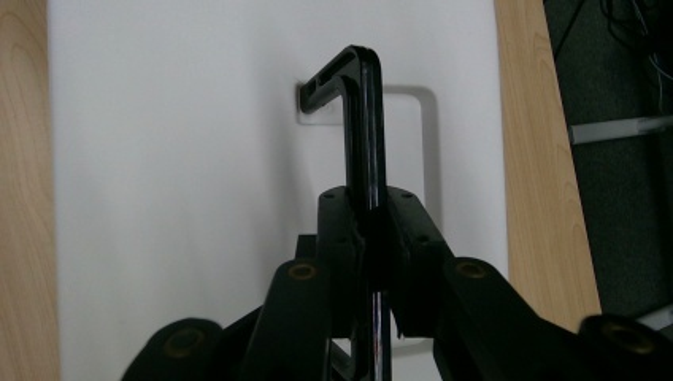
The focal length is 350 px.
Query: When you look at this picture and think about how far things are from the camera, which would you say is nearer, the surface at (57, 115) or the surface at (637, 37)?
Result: the surface at (57, 115)
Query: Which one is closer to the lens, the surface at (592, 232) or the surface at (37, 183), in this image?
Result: the surface at (37, 183)
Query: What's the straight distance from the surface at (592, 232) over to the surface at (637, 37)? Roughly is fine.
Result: approximately 797 millimeters
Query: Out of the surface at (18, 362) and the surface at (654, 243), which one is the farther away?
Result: the surface at (654, 243)
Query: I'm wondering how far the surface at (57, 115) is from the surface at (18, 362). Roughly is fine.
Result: approximately 163 millimeters
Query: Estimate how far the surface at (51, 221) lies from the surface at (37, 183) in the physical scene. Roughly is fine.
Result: approximately 27 millimeters
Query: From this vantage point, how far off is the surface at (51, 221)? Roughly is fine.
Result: approximately 231 millimeters
